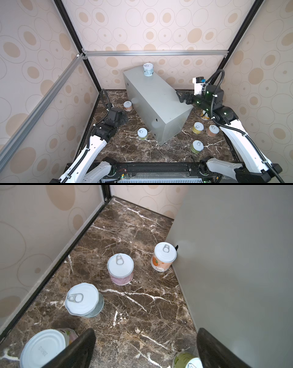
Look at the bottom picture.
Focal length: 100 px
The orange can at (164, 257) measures 7.0 cm across.
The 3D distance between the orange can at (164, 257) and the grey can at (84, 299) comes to 24.9 cm.
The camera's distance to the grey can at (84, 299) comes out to 24.9 cm.
